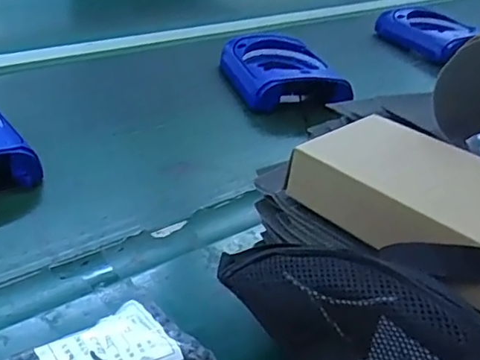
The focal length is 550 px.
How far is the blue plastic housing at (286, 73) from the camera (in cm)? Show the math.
Edge pixels: (240, 97), (349, 81)
Real span ≈ 18.6 cm
Apparent span = √((349 - 240)² + (97 - 81)²) = 110 px
Distance = focal length · real span / apparent span = 550 · 18.6 / 110 = 93.0 cm
